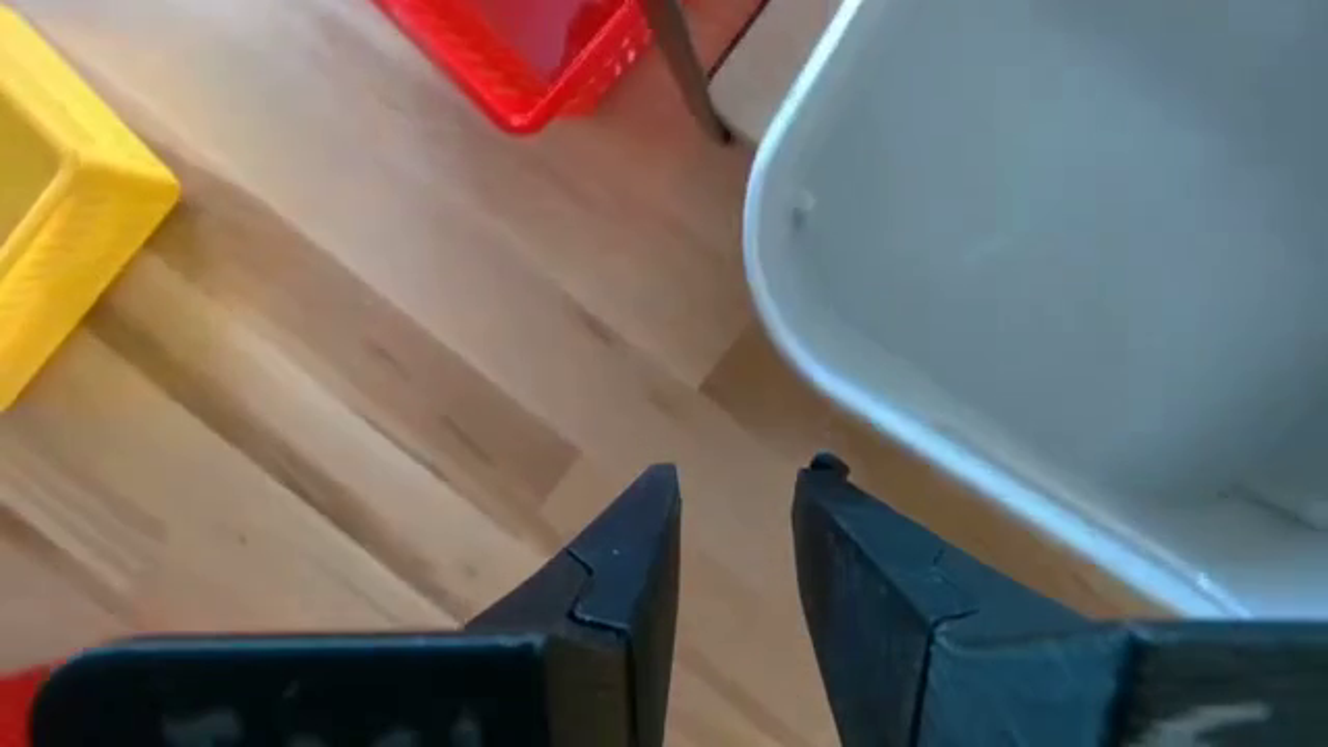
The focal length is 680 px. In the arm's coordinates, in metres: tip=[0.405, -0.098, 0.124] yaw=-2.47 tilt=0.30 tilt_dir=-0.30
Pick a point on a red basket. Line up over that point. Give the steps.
Red basket: at (519, 100)
Going straight down, the gripper lands at: (767, 387)
Error right in the image ≈ -0.067 m
Error up in the image ≈ 0.084 m
Image right, in the arm's axes = (cos(yaw), sin(yaw)) = (cos(-2.47), sin(-2.47)) = (-0.783, -0.622)
Image up, in the arm's axes = (-sin(yaw), cos(yaw)) = (0.622, -0.783)
Move = error right · image right + error up · image up = -0.067 · (-0.783, -0.622) + 0.084 · (0.622, -0.783) = (0.105, -0.024) m
Goal = tip + move = (0.405, -0.098) + (0.105, -0.024) = (0.510, -0.122) m
Length of the move = √(0.105² + (-0.024)²) = 0.108 m
Lined up already (within 0.02 m)? 0.108 ≥ 0.02, so no
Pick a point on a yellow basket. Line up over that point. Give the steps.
Yellow basket: at (90, 189)
Going straight down, the gripper lands at: (767, 387)
Error right in the image ≈ -0.216 m
Error up in the image ≈ 0.064 m
Image right, in the arm's axes = (cos(yaw), sin(yaw)) = (cos(-2.47), sin(-2.47)) = (-0.783, -0.622)
Image up, in the arm's axes = (-sin(yaw), cos(yaw)) = (0.622, -0.783)
Move = error right · image right + error up · image up = -0.216 · (-0.783, -0.622) + 0.064 · (0.622, -0.783) = (0.209, 0.084) m
Goal = tip + move = (0.405, -0.098) + (0.209, 0.084) = (0.614, -0.014) m
Length of the move = √(0.209² + 0.084²) = 0.225 m
Lined up already (within 0.02 m)? 0.225 ≥ 0.02, so no
